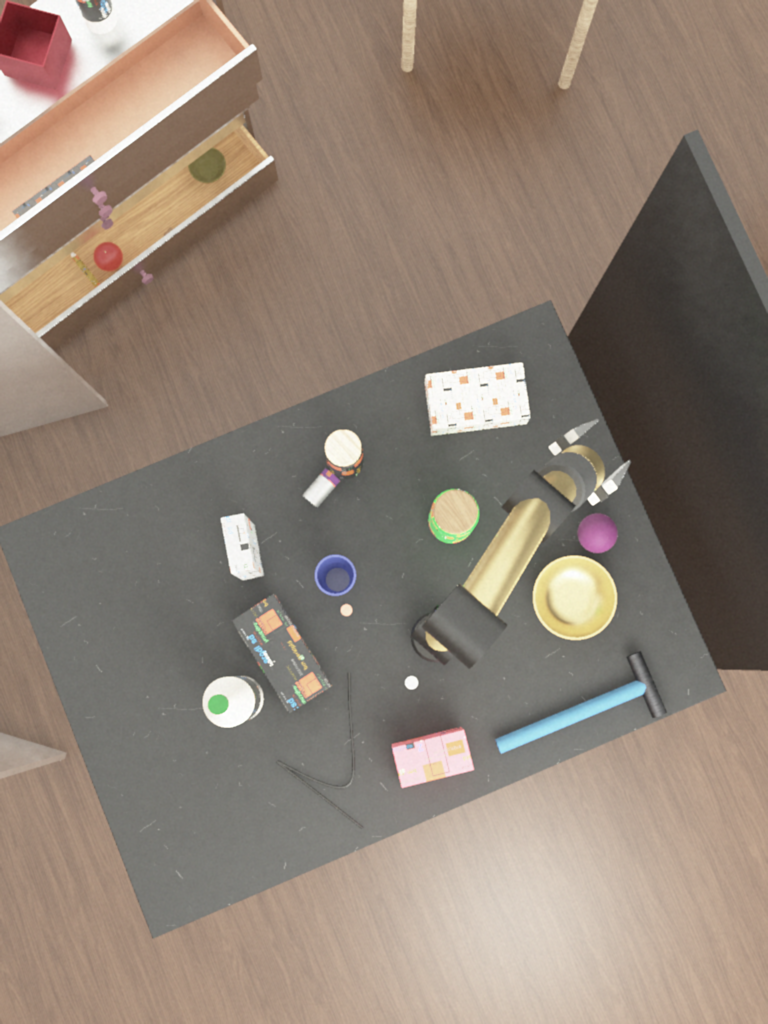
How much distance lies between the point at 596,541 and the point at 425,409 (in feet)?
1.23

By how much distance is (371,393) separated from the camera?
2.17 m

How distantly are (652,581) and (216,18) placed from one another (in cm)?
131.9

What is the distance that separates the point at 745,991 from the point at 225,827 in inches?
53.47

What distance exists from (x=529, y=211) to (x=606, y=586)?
119.3cm

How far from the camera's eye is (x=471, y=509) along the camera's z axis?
200.5 cm

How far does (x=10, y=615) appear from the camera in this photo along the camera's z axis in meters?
2.83

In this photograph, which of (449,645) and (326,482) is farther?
(326,482)

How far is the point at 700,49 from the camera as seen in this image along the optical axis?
118.06 inches

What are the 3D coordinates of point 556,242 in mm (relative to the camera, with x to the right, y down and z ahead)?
(408, -638, 2940)

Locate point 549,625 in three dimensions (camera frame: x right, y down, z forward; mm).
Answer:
(278, 191, 2090)

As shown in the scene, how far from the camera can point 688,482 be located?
222.3 centimetres

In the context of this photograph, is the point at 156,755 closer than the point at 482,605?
No

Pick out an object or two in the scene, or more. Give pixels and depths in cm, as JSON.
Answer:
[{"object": "box", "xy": [432, 757], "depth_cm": 200.8}, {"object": "bowl", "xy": [574, 597], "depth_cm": 212.0}]

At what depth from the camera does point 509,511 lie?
1569 mm

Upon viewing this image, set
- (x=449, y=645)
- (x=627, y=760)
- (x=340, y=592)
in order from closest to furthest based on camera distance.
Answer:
1. (x=449, y=645)
2. (x=340, y=592)
3. (x=627, y=760)

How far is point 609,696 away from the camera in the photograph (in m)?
2.08

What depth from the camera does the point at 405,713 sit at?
6.890 ft
